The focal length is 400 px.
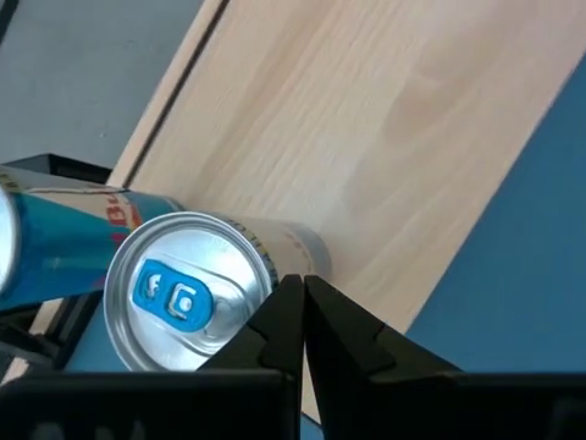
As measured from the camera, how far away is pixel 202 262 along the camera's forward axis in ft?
0.394

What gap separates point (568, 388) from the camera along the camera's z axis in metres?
0.037

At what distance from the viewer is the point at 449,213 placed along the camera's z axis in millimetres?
225

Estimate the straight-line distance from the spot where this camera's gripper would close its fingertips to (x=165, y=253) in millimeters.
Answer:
45

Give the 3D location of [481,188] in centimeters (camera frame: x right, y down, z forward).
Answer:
(10.2, -1.7, 22.3)

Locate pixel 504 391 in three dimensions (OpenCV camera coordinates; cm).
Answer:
(1.9, 1.5, 3.6)

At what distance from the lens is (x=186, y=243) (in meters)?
0.121

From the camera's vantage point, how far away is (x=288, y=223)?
234 mm

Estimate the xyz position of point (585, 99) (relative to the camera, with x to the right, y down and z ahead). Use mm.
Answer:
(178, -73, 253)

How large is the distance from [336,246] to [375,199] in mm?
35

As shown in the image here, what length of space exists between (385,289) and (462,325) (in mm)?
70

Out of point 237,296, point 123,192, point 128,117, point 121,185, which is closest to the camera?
point 237,296

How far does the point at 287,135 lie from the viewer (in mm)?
241

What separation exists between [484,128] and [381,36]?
79 millimetres

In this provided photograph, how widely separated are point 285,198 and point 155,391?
207mm

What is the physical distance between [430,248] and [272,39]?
0.157m

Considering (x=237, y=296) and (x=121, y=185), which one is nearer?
(x=237, y=296)

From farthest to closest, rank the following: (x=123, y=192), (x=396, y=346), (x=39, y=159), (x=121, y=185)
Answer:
1. (x=39, y=159)
2. (x=121, y=185)
3. (x=123, y=192)
4. (x=396, y=346)

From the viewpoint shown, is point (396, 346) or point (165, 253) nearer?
point (396, 346)

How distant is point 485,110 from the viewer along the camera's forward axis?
0.740ft

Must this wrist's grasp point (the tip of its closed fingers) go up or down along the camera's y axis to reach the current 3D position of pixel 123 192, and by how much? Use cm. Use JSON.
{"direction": "up", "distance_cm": 3.4}

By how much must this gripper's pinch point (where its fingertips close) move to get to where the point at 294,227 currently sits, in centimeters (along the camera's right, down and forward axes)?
(-0.1, -1.6, 11.1)

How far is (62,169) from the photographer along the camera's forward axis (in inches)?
26.94

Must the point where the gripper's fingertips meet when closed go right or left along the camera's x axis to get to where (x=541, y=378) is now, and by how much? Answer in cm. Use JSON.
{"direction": "right", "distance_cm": 2.1}

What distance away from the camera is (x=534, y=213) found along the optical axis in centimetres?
25.5

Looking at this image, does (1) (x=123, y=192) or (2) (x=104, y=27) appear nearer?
(1) (x=123, y=192)

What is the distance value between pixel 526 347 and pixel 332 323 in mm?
230
